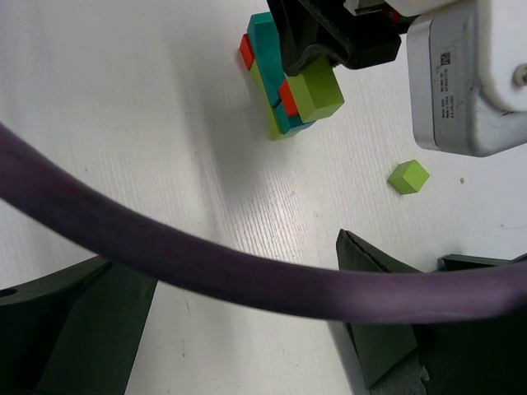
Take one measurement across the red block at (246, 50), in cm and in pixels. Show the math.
Actual span ≈ 2.7 cm
Edge pixels: (242, 37), (251, 66)
Apparent span = √((251 - 242)² + (66 - 37)²) = 30 px
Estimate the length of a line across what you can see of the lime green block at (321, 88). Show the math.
Actual span ≈ 3.4 cm
Edge pixels: (294, 99), (337, 82)
Apparent span = √((337 - 294)² + (99 - 82)²) = 46 px
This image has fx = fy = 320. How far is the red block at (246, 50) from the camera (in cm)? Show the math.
Distance from the camera = focal length × actual span / apparent span = 320 × 2.7 / 30 = 28.8 cm
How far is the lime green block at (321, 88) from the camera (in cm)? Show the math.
Distance from the camera = focal length × actual span / apparent span = 320 × 3.4 / 46 = 23.7 cm
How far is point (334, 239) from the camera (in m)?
0.325
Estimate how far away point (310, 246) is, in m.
0.319
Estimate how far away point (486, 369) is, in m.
0.056
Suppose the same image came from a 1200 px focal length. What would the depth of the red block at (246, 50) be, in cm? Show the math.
Distance from the camera = focal length × actual span / apparent span = 1200 × 2.7 / 30 = 108.0 cm
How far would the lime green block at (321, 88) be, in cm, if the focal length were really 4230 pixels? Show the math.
Distance from the camera = focal length × actual span / apparent span = 4230 × 3.4 / 46 = 312.7 cm
